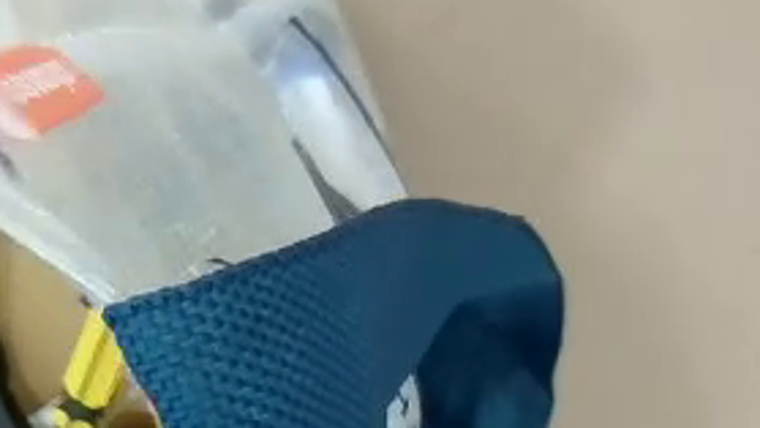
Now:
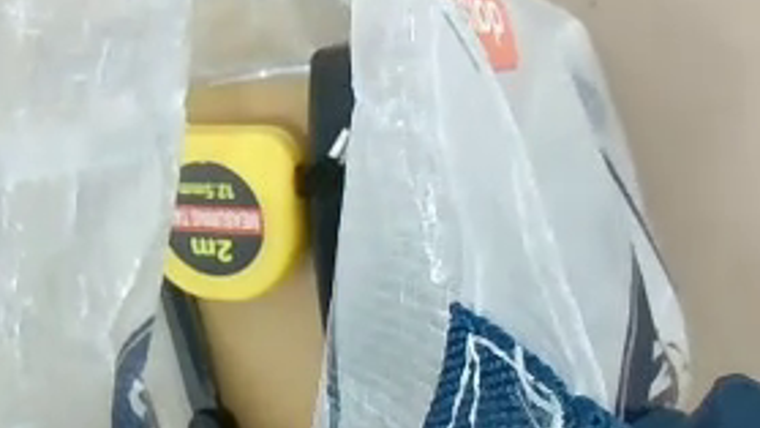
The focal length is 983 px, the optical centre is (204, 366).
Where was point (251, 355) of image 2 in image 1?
[19, 278]
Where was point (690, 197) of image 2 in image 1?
[430, 130]
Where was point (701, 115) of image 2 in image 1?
[442, 52]
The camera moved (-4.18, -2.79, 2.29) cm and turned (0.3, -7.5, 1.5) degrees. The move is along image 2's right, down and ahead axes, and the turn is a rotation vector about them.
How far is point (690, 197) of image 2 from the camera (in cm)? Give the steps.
In image 1: (430, 130)
Lens distortion: too large to triangulate
Depth by eye ≈ 29.8 cm
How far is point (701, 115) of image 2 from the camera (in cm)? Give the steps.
In image 1: (442, 52)
Lens distortion: too large to triangulate
Depth by eye ≈ 28.8 cm
